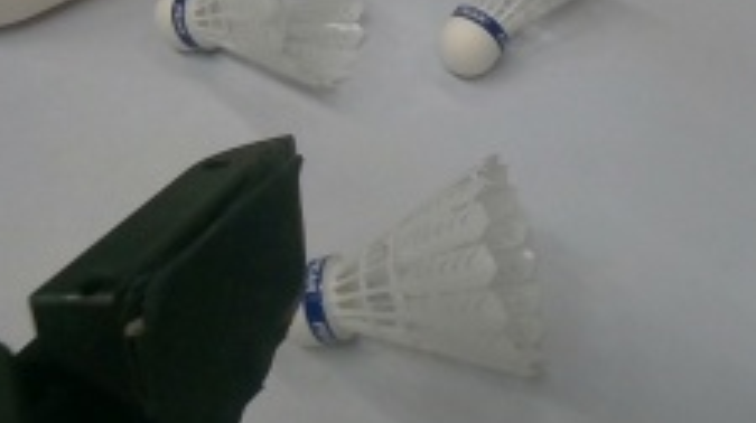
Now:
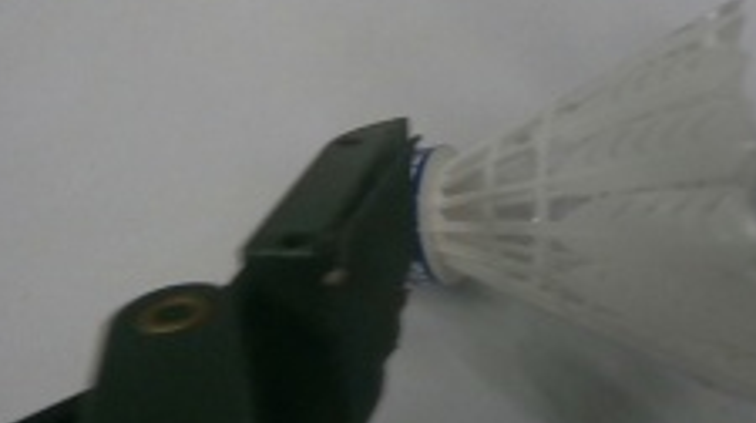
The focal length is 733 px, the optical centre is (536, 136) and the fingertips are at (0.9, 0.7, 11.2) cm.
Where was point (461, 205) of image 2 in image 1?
[346, 284]
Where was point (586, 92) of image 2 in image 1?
[415, 211]
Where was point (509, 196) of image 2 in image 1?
[373, 273]
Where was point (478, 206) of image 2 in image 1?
[357, 283]
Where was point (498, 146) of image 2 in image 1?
[367, 248]
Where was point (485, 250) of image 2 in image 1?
[362, 309]
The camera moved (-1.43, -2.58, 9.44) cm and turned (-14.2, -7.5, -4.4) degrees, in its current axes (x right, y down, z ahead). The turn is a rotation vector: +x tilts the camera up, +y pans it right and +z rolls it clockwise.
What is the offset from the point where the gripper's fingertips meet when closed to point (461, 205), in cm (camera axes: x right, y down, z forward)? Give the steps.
Same point in image 1: (346, 284)
Lens distortion: small
Without the rotation = (346, 284) rotated by (14.2, 7.5, 4.4) degrees = (445, 88)
Parallax in y = 88 - 205 = -117 px
Pixels from centre = 88 - 136 = -48 px
Depth = (focal length × move down - pixels from centre × move ahead) / parallax = (733 × (-2.58) - (-48) × 9.44) / (-117) = (-1891.14 - (-453.12)) / (-117) = -1438.02 / (-117) = 12.3 cm
Right of the camera = (x - centre x) × depth / focal length = (461 - 536) × 12.3 / 733 = -1.3 cm
Down from the camera = (y - centre y) × depth / focal length = (205 - 136) × 12.3 / 733 = 1.2 cm
Offset = (right, down, depth) - fingertips = (-1.3, 1.2, 12.3) - (0.9, 0.7, 11.2) = (-2.2, 0.5, 1.1) cm
Between the fingers? maybe
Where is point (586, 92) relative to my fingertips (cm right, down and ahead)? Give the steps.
Same point in image 1: (415, 211)
Lens distortion: small
Without the rotation = (415, 211) rotated by (14.2, 7.5, 4.4) degrees = (514, 23)
Parallax in x = 514 - 586 = -72 px
Pixels from centre = 514 - 536 = -22 px
Depth = (focal length × move right - pixels from centre × move ahead) / parallax = (733 × (-1.43) - (-22) × 9.44) / (-72) = (-1048.19 - (-207.68)) / (-72) = -840.51 / (-72) = 11.7 cm
Right of the camera = (x - centre x) × depth / focal length = (586 - 536) × 11.7 / 733 = 0.8 cm
Down from the camera = (y - centre y) × depth / focal length = (92 - 136) × 11.7 / 733 = -0.7 cm
Offset = (right, down, depth) - fingertips = (0.8, -0.7, 11.7) - (0.9, 0.7, 11.2) = (-0.1, -1.4, 0.5) cm
Between the fingers? maybe
